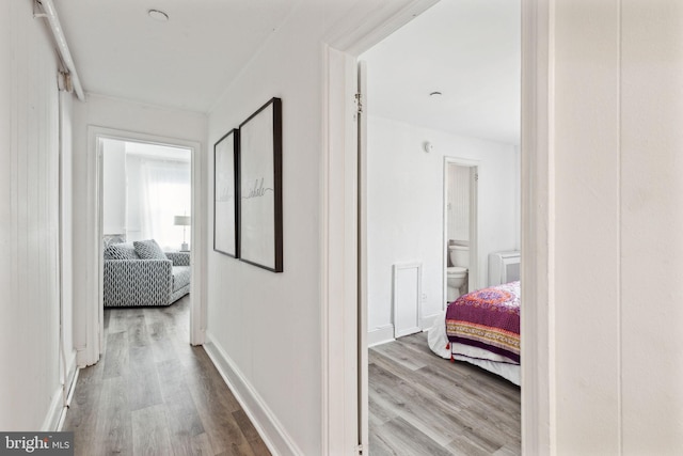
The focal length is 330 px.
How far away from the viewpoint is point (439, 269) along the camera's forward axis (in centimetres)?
412

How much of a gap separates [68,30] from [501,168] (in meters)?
4.79

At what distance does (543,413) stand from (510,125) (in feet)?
12.5

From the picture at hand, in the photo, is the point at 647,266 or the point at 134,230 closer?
the point at 647,266

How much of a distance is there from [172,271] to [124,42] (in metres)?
3.78

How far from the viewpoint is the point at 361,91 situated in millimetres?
1528

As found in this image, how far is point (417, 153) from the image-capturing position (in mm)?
3848

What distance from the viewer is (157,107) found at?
319 cm

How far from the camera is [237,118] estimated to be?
2.53m

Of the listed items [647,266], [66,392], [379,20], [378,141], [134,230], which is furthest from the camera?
[134,230]

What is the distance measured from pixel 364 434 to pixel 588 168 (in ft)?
4.77

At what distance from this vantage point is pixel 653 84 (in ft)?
1.78

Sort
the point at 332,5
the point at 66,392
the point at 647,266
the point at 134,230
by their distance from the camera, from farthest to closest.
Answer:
1. the point at 134,230
2. the point at 66,392
3. the point at 332,5
4. the point at 647,266

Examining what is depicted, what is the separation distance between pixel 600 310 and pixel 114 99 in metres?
3.72

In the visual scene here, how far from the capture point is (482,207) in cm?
455

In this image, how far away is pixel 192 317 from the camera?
3424mm

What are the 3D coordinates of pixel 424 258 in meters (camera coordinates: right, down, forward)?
(0.98, 0.37, 3.94)

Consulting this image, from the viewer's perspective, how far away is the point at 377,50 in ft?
6.97

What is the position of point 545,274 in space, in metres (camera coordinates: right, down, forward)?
(0.41, 0.09, 0.67)

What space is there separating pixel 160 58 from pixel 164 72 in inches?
8.7

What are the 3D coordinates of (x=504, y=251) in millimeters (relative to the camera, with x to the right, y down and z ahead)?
(2361, 341, 4840)

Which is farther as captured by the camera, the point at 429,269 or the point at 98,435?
the point at 429,269

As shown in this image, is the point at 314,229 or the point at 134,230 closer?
the point at 314,229
